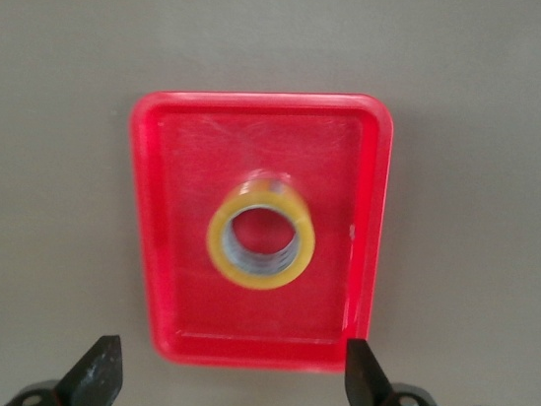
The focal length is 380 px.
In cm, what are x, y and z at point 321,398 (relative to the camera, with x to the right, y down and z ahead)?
(7.1, 27.2, 52.5)

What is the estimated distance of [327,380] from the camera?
51.4 centimetres

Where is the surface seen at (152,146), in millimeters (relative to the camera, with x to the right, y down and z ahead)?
(-127, -61, 407)

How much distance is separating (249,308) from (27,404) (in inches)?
15.43

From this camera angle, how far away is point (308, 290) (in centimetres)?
47.0

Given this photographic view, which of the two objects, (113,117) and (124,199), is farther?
(124,199)

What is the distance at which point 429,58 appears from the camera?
38.2 centimetres

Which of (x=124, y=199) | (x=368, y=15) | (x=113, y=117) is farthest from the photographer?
(x=124, y=199)

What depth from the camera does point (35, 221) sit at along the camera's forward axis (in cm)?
45.9

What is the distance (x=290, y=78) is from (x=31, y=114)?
0.951 ft

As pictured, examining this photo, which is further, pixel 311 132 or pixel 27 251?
pixel 27 251

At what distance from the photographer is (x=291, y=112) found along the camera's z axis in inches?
15.67

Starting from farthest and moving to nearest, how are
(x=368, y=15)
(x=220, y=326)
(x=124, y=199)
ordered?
(x=220, y=326) → (x=124, y=199) → (x=368, y=15)

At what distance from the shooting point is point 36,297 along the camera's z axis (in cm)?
49.4

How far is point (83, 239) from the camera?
0.464 meters

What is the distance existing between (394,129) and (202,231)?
0.244m

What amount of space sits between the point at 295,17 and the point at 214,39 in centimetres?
8.3

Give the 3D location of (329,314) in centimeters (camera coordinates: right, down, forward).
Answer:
(7.4, 14.1, 48.0)

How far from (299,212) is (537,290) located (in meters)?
0.312

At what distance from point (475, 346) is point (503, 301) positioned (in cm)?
7.1

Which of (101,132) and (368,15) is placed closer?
(368,15)

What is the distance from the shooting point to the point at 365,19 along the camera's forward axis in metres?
0.374

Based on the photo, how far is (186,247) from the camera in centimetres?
46.0
